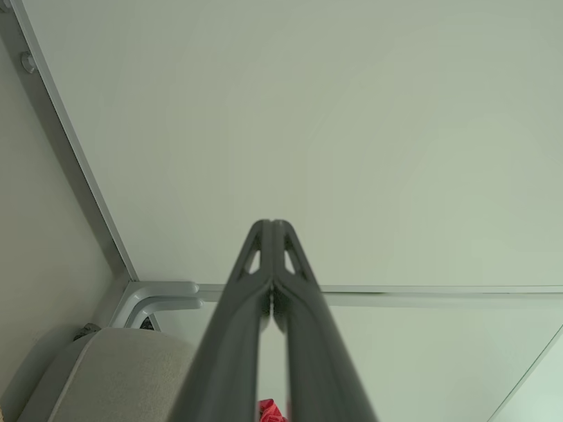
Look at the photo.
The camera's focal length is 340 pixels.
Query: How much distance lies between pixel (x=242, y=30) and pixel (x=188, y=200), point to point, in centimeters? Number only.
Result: 34.9
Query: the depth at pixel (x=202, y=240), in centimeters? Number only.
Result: 79.9
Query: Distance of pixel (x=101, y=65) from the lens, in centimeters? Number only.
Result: 58.3
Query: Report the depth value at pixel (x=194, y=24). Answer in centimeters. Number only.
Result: 55.1
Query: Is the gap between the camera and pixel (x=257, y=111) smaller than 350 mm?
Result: No
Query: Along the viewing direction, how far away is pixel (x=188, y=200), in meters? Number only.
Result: 0.736
